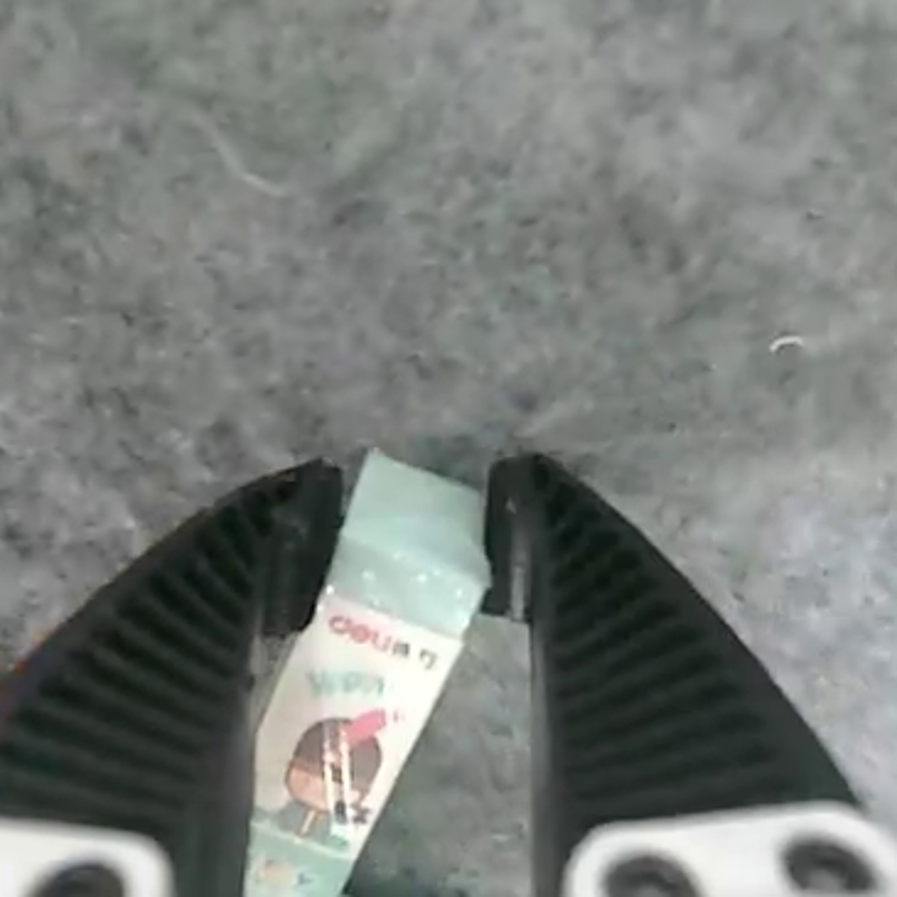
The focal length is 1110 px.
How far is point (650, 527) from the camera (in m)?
0.13
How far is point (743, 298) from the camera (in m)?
0.12
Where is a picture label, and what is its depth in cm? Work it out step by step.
Pixel: (379, 667)
Opposite edges: (270, 697), (404, 759)
Size in pixels = sqrt((404 - 270)^2 + (759 - 697)^2) = 148 px
True size ≈ 1.7 cm
Depth = focal length * true size / size in pixels = 1110 * 1.7 / 148 = 12.8 cm
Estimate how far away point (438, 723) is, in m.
0.14
